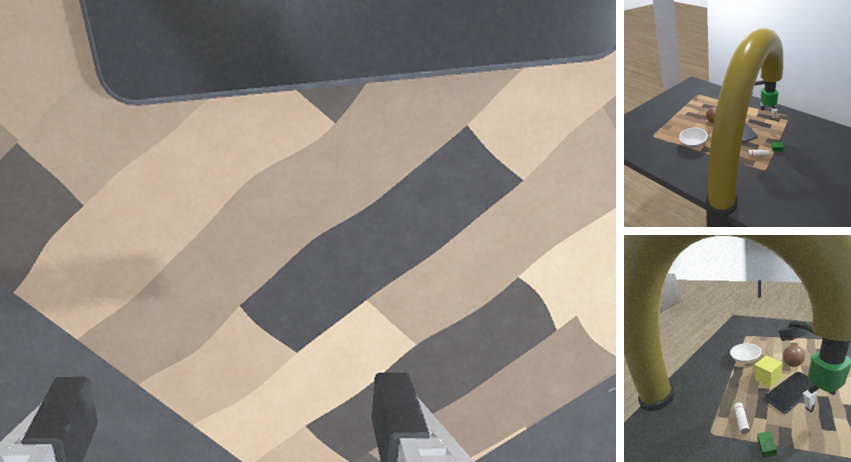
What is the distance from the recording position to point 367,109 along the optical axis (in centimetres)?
17.2

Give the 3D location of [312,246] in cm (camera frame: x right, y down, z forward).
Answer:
(0.1, 0.5, 19.0)

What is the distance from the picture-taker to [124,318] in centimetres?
19.9

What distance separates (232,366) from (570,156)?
0.136 m

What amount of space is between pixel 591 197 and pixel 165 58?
140mm

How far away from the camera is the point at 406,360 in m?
0.212

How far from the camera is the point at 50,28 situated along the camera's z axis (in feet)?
0.517

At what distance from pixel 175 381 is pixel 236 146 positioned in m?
0.094

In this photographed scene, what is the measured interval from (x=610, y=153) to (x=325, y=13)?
101 millimetres

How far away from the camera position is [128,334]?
0.202m

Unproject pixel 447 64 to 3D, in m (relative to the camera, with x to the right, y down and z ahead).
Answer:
(0.039, -0.046, 0.159)

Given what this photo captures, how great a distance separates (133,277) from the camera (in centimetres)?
19.2

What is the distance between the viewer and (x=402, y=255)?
0.634ft

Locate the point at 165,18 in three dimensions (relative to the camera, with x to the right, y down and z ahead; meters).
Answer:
(-0.038, -0.057, 0.150)

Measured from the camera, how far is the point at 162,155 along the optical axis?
0.573ft

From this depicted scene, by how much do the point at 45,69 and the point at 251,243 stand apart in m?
0.081

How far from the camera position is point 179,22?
151mm
